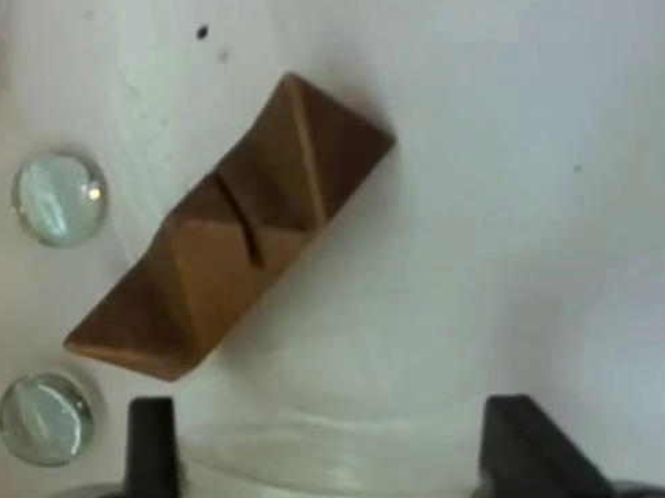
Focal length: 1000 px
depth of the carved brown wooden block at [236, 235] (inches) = 6.5
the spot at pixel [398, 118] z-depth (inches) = 7.0
